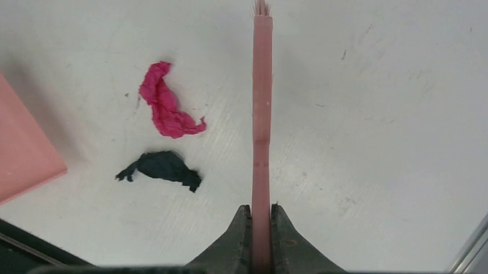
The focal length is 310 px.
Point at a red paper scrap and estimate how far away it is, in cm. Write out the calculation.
Position in the image: (174, 122)
Endpoints: (148, 70), (186, 133)
Apparent span = √((186 − 148)² + (133 − 70)²) = 74 px
Physical span ≈ 8.5 cm
Distance = focal length × physical span ÷ apparent span = 310 × 8.5 ÷ 74 = 35.6 cm
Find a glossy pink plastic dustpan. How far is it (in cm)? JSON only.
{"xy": [12, 161], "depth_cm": 34.4}
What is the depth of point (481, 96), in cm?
39.8
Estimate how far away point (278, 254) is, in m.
0.093
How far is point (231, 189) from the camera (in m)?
0.413
